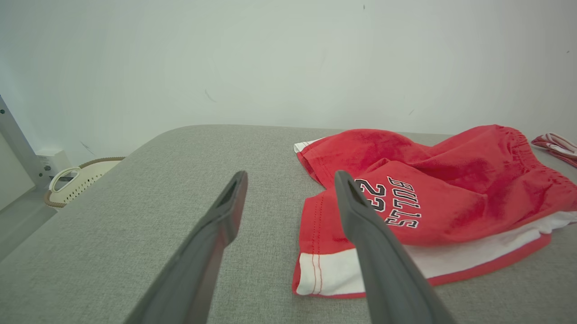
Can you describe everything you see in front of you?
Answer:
A red jersey with white trim and dark lettering lies crumpled on a grey surface, to the right of centre. Behind it is a plain pale wall, with part of a light-coloured basket at the left and a small striped item at the right edge. My two dark gripper fingers are in the foreground.
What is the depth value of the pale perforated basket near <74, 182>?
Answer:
Roughly 0.625 meters.
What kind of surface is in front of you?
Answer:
A flat, grey, fabric-like surface
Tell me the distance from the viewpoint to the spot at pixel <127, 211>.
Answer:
Roughly 0.240 meters.
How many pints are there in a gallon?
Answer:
There are eight pints in a gallon.
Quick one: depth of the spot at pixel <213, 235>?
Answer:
Roughly 0.074 meters.
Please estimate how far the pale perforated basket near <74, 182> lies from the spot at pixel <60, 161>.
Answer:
Roughly 0.156 meters.
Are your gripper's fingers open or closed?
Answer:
Open
